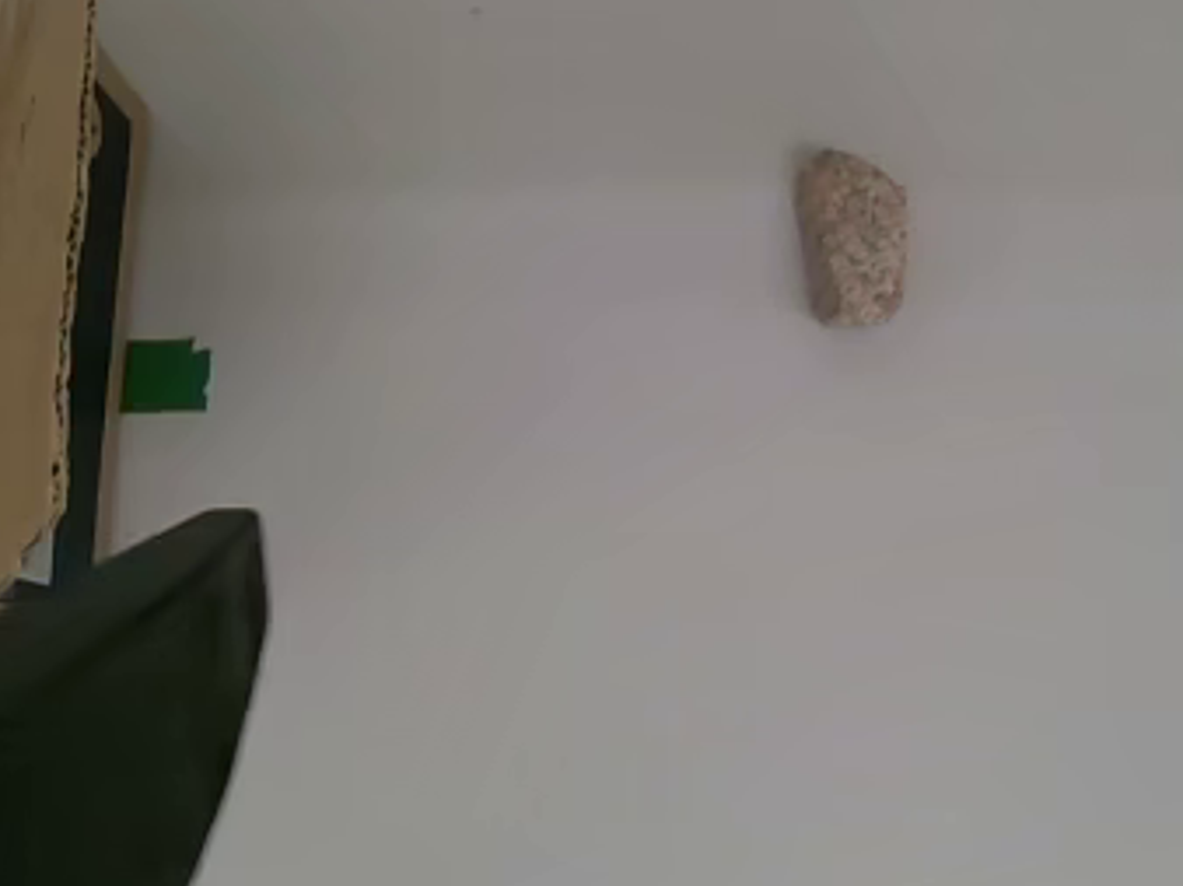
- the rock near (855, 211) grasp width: 32 millimeters
